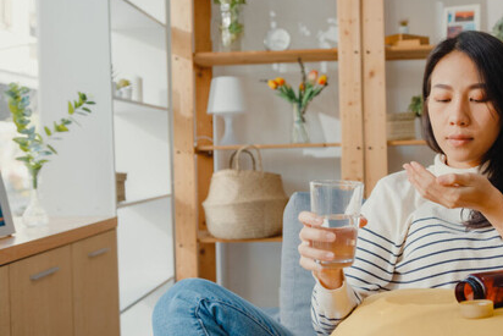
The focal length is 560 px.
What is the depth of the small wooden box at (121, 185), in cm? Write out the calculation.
Opposite edges: (121, 172), (121, 202)
True size ≈ 13.6 cm
Size in pixels = 202 - 172 = 30 px
Depth = focal length × true size / size in pixels = 560 × 13.6 / 30 = 253.9 cm
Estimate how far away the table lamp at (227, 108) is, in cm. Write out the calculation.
Opposite edges: (226, 76), (226, 145)
True size ≈ 40.0 cm
Size in pixels = 145 - 76 = 69 px
Depth = focal length × true size / size in pixels = 560 × 40.0 / 69 = 324.6 cm
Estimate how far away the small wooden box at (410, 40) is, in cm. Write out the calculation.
Opposite edges: (384, 40), (429, 39)
True size ≈ 25.3 cm
Size in pixels = √((429 - 384)² + (40 - 39)²) = 45 px
Depth = focal length × true size / size in pixels = 560 × 25.3 / 45 = 314.8 cm
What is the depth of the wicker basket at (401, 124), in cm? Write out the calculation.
Opposite edges: (386, 126), (415, 126)
True size ≈ 16.2 cm
Size in pixels = 415 - 386 = 29 px
Depth = focal length × true size / size in pixels = 560 × 16.2 / 29 = 312.8 cm
